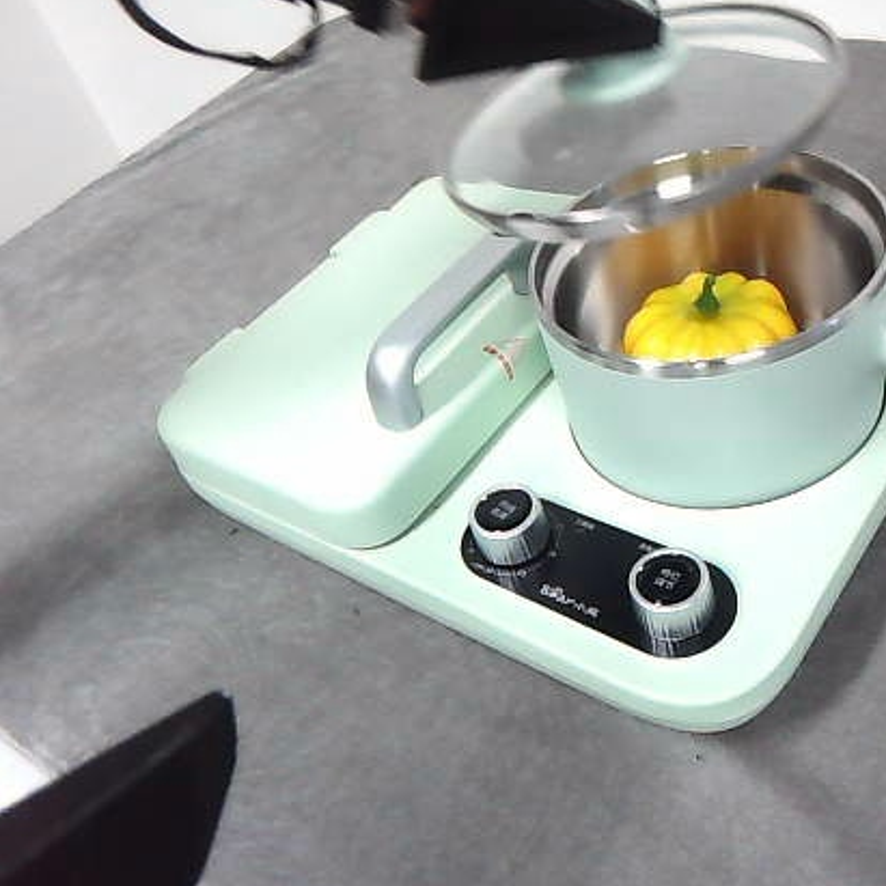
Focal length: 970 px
the pumpkin offset left or right	right by 6 cm
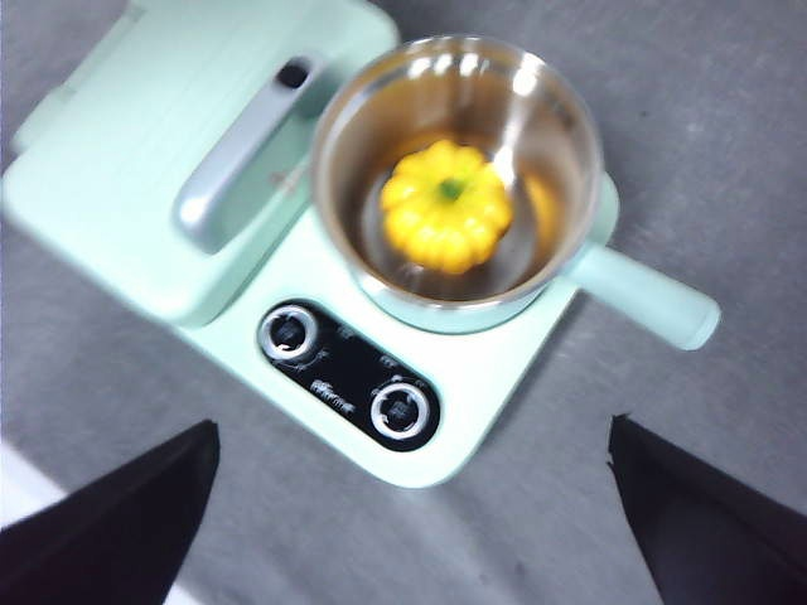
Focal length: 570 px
the lid offset left or right	left by 20 cm
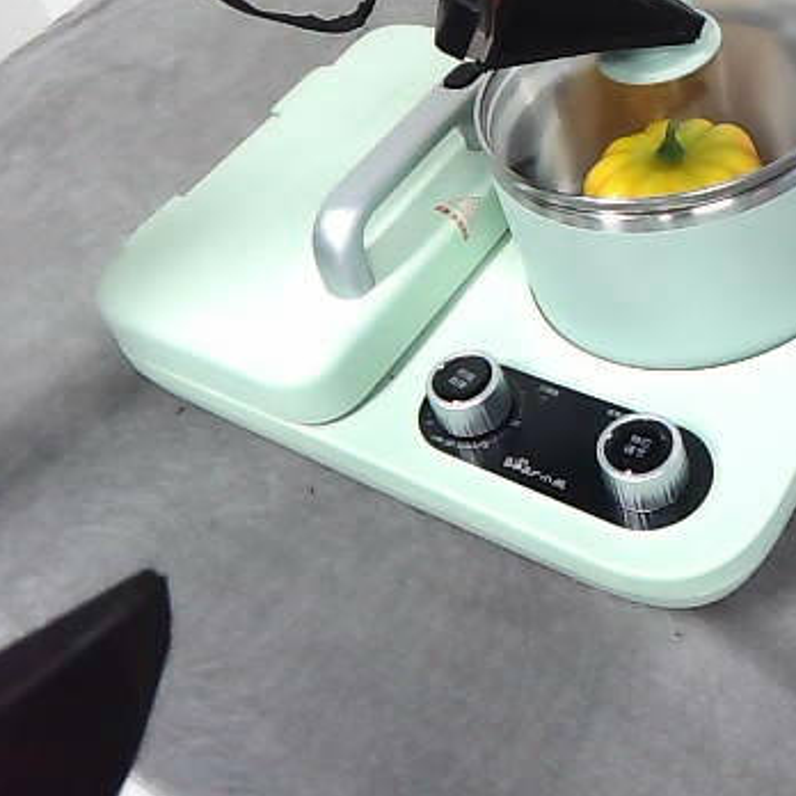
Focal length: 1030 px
the yellow pumpkin offset left or right	right by 7 cm
